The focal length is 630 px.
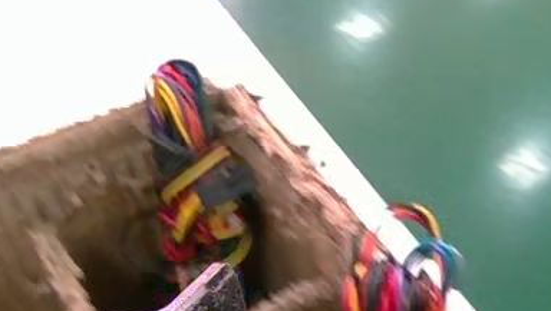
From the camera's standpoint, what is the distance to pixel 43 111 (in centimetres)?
66.3

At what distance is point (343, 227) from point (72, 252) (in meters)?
0.12

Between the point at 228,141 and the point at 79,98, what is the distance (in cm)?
43.7

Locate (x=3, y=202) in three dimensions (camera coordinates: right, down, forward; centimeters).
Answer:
(-9.8, 1.9, 25.3)

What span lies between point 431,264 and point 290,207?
0.280ft

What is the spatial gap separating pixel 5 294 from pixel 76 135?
0.08m

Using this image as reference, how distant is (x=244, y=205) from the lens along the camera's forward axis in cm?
27.5

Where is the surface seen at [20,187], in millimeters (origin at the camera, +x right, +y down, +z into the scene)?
(-93, 13, 254)

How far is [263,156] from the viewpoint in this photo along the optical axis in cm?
26.0

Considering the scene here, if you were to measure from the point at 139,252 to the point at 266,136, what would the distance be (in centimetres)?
8.4

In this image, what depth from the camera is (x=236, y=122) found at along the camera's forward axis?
269 millimetres

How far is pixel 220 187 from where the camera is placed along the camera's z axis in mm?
226

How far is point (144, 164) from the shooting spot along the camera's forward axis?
0.27 m

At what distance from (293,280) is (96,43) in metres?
0.53

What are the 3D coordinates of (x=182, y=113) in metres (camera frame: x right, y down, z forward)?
(-0.032, -0.015, 0.242)

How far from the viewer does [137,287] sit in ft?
1.00

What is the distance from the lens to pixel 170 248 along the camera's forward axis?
256mm

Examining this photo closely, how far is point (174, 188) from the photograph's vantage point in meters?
0.24
